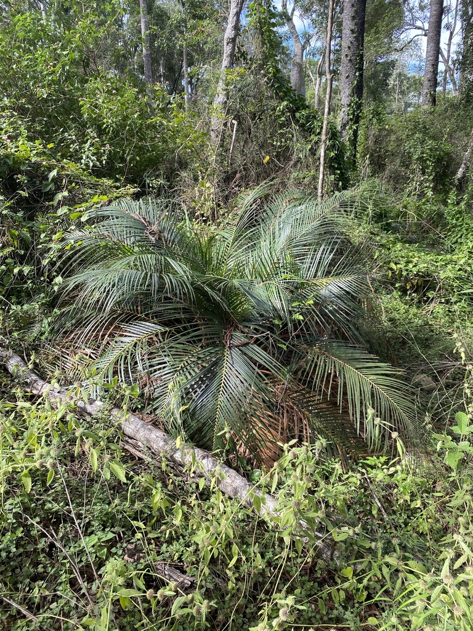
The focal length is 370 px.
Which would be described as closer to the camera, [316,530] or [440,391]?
[316,530]

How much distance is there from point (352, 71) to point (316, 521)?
626 centimetres

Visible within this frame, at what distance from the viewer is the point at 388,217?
5156 millimetres

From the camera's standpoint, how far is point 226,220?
137 inches

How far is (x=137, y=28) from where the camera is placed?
1672 centimetres

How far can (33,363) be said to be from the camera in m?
2.31

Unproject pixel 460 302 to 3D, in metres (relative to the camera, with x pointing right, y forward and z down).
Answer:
(2.30, 3.77, -0.13)

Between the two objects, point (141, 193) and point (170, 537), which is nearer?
point (170, 537)

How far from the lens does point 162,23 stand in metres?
16.8

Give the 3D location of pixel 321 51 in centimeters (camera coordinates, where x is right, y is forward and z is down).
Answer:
(490, 2111, -1517)

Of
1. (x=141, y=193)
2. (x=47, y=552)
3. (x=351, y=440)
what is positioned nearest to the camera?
(x=47, y=552)

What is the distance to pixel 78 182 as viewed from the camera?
3184mm

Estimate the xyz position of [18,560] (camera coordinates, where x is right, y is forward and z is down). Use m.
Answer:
(-0.79, 1.33, 0.89)

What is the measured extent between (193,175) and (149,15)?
1609 cm

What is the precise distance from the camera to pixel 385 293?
3.87m

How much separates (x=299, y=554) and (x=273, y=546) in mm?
235

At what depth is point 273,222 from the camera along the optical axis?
303cm

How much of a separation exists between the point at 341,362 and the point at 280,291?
0.53 meters

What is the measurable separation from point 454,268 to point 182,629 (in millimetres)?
4089

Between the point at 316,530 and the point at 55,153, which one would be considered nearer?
the point at 316,530

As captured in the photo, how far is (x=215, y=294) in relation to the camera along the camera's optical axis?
2.19 m

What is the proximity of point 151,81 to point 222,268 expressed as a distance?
1036 centimetres

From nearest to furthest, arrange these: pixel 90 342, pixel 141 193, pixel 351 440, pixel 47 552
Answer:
pixel 47 552, pixel 351 440, pixel 90 342, pixel 141 193
